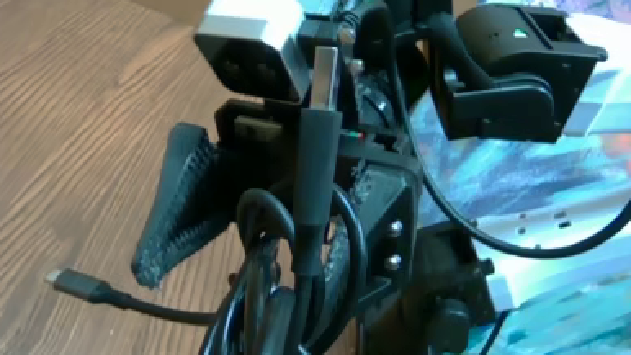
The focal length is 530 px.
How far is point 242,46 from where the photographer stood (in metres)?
0.21

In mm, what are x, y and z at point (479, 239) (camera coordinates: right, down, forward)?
(125, 48, 419)

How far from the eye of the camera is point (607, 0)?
0.87m

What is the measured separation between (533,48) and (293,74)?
14.9 cm

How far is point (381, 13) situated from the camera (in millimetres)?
267

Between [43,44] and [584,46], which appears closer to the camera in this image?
[584,46]

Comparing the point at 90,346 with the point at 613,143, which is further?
the point at 613,143

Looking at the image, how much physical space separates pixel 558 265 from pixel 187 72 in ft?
1.90

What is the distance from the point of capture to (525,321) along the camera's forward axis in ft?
4.23

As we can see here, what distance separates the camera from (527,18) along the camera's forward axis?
31.7cm

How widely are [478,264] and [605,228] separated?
0.292 ft

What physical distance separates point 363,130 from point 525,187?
0.90m

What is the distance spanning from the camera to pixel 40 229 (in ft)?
1.57

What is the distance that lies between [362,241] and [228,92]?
0.63 metres

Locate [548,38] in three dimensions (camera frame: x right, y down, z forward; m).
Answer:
(0.124, -0.074, 0.299)

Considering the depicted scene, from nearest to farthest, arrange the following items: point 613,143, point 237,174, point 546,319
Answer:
point 237,174 → point 613,143 → point 546,319

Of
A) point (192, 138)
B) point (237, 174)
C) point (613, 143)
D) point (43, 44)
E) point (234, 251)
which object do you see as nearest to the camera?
point (192, 138)

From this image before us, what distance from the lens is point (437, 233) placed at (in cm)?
45.0

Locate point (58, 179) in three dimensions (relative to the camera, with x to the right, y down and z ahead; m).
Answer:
(-0.270, 0.001, 0.534)

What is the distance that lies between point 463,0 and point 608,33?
586mm

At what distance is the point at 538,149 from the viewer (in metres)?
1.01

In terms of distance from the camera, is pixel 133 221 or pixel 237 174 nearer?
pixel 237 174

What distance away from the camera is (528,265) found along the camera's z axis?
16.10 inches
